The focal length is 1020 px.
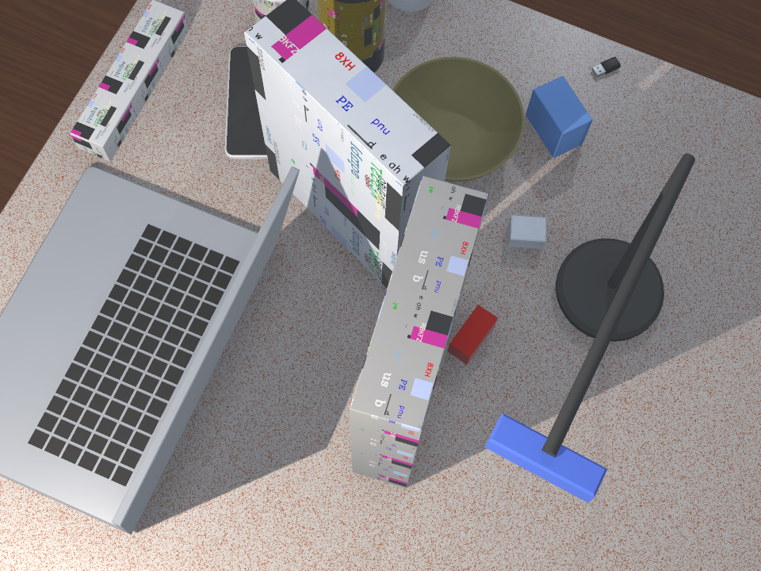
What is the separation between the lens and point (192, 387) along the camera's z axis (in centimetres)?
87.1

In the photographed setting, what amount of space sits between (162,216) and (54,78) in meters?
0.953

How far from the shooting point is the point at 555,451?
30.62 inches

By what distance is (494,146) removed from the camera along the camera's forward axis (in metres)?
1.160

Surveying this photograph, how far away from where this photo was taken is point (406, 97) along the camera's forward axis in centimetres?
116.1

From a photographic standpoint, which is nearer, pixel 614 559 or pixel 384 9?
pixel 614 559

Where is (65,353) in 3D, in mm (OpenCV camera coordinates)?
(-330, 71, 1068)

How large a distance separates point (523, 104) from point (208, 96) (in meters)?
0.367

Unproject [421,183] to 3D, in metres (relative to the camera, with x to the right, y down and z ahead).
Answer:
(0.034, -0.084, 0.840)

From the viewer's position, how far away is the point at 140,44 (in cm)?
116.7

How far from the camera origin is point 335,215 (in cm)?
107.1

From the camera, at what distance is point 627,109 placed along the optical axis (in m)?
1.193

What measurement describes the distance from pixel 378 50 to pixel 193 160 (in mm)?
245

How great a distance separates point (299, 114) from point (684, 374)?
0.493 m

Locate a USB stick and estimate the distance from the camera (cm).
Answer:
(606, 67), 120.1 cm

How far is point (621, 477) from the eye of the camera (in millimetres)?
1047

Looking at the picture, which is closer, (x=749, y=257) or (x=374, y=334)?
(x=374, y=334)

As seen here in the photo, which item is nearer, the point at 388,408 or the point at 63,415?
the point at 388,408
